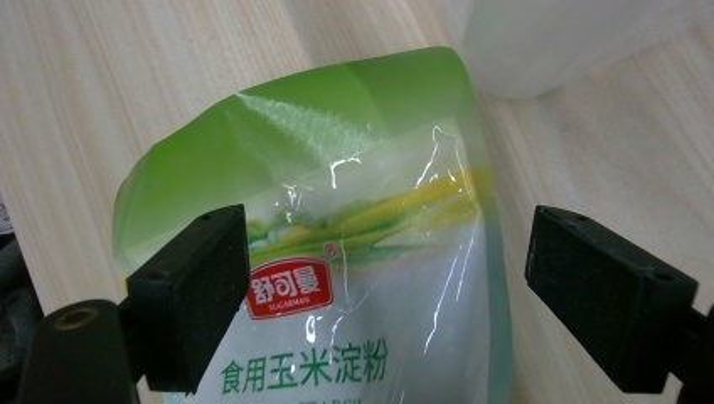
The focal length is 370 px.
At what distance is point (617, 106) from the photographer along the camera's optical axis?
5.09 inches

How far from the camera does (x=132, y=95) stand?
16.4cm

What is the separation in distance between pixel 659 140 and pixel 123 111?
0.216 m

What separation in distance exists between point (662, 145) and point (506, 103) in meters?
0.055

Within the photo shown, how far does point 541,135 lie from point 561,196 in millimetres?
23

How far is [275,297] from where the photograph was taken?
0.122 meters

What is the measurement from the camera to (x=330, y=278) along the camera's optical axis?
0.387 ft

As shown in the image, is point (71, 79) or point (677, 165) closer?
point (677, 165)

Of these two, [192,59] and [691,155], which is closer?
[691,155]

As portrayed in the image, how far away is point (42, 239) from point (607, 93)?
249mm

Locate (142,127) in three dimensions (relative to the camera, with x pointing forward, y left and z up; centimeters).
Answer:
(16.3, 9.6, 3.3)

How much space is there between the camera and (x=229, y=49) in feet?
0.510

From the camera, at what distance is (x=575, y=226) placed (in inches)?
3.18

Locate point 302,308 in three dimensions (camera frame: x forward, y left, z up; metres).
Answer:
(0.120, 0.018, -0.035)

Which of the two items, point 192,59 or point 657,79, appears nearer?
point 657,79

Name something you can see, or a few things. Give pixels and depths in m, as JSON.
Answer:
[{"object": "red badge", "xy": [290, 292], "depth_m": 0.121}]

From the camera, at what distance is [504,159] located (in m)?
0.136

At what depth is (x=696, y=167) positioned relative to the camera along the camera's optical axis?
0.125 metres
